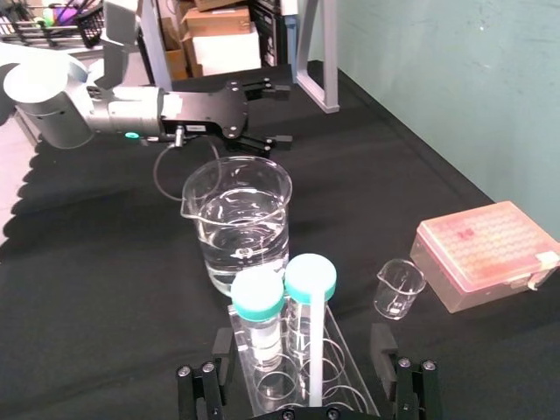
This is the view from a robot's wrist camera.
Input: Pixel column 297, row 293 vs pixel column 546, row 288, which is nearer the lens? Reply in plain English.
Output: Should be pixel column 297, row 293.
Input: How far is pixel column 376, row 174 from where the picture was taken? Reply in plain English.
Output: Estimated at 50.5 centimetres.
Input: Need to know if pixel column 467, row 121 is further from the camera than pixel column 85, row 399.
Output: yes
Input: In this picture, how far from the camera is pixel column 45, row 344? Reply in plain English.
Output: Around 32.6 centimetres.
